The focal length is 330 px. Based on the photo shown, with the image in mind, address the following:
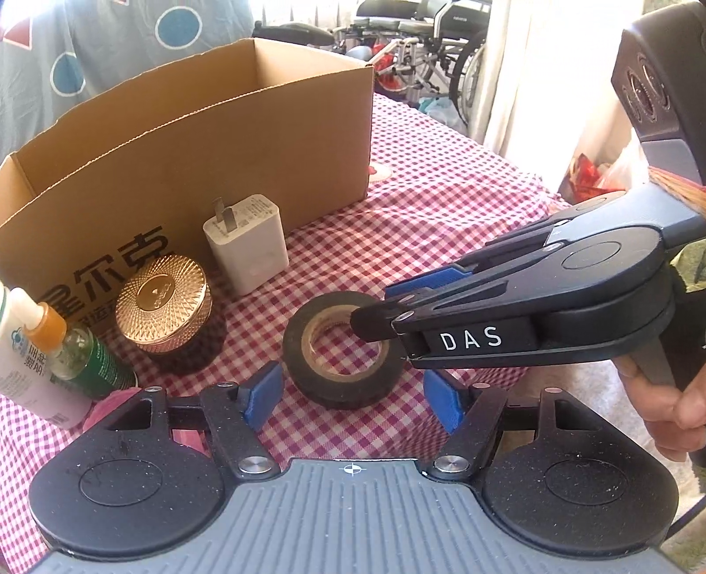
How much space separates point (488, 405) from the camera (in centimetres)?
8.9

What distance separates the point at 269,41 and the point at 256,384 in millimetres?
320

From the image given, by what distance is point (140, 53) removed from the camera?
0.899m

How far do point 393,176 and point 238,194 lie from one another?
0.499 ft

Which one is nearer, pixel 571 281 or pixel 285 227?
pixel 571 281

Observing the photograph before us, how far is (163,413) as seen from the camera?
7.5cm

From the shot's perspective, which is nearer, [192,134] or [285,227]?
[192,134]

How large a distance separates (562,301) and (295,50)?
0.282 metres

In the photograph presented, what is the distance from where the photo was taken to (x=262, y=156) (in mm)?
176

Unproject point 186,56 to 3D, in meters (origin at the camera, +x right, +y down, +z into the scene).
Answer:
(-0.744, -1.036, 1.045)

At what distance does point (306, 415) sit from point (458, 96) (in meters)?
1.308

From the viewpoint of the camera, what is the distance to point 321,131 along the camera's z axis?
0.189 meters

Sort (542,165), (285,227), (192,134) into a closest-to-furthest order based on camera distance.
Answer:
(192,134), (285,227), (542,165)

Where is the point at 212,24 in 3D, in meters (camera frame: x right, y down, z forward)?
(-0.628, -1.176, 0.999)

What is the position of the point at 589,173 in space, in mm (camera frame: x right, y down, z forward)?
(791, -397, 857)

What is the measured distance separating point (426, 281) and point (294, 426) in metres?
0.100

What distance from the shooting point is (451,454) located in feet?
0.213

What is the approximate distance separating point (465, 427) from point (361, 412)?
0.294ft

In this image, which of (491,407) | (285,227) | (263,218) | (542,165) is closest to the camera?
(491,407)

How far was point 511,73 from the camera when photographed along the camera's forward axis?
2.703 ft

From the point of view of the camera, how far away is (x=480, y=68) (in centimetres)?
97.4

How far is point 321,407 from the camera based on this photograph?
6.37 inches

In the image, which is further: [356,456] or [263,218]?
[263,218]
